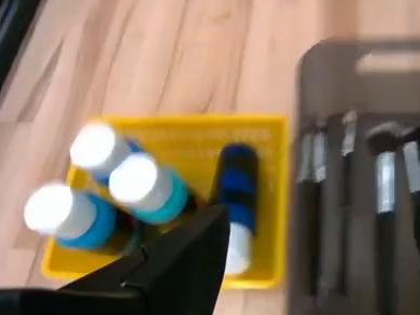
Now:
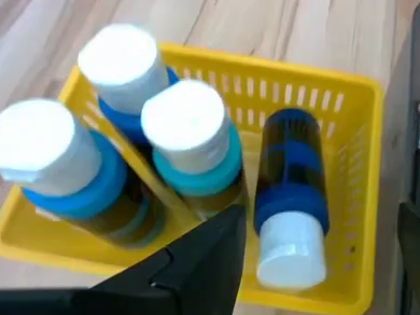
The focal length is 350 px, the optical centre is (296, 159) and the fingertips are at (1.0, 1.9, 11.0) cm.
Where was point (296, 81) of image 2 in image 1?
[231, 125]
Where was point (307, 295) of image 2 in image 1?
[240, 277]
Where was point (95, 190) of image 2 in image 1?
[95, 230]
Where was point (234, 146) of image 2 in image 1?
[176, 187]
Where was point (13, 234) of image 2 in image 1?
[57, 264]
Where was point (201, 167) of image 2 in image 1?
[155, 206]
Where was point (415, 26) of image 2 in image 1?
[302, 71]
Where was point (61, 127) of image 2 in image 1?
[64, 201]
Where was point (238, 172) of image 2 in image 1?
[186, 201]
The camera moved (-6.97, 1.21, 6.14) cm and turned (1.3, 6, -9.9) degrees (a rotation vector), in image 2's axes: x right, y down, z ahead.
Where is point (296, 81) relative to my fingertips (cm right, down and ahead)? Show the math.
Match in image 1: (231, 125)
Lens distortion: small
Corrected for the turn = (231, 125) rotated by (-1.3, -6, 9.9) degrees = (199, 118)
Shift in x = 199 − 296 = -97 px
Pixels from centre = 199 − 296 = -97 px
Depth = (focal length × move right − pixels from centre × move ahead) / shift = (350 × (-6.97) − (-97) × 6.14) / (-97) = (-2439.5 − (-595.58)) / (-97) = -1843.92 / (-97) = 19.0 cm
Right of the camera = (x − centre x) × depth / focal length = (296 − 296) × 19.0 / 350 = 0.0 cm
Down from the camera = (y − centre y) × depth / focal length = (81 − 159) × 19.0 / 350 = -4.2 cm
Offset = (right, down, depth) − fingertips = (0.0, -4.2, 19.0) − (1.0, 1.9, 11.0) = (-1.0, -6.1, 8.0) cm
Would the fingertips close on that exact spot? no
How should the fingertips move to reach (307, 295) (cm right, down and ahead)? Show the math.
Match in image 1: (240, 277)
Lens distortion: small
Corrected for the turn = (240, 277) rotated by (-1.3, -6, 9.9) degrees = (180, 274)
Shift in x = 180 − 307 = -127 px
Pixels from centre = 180 − 296 = -116 px
Depth = (focal length × move right − pixels from centre × move ahead) / shift = (350 × (-6.97) − (-116) × 6.14) / (-127) = (-2439.5 − (-712.24)) / (-127) = -1727.26 / (-127) = 13.6 cm
Right of the camera = (x − centre x) × depth / focal length = (307 − 296) × 13.6 / 350 = 0.4 cm
Down from the camera = (y − centre y) × depth / focal length = (295 − 159) × 13.6 / 350 = 5.3 cm
Offset = (right, down, depth) − fingertips = (0.4, 5.3, 13.6) − (1.0, 1.9, 11.0) = (-0.6, 3.4, 2.6) cm
Would the fingertips close on that exact spot? no
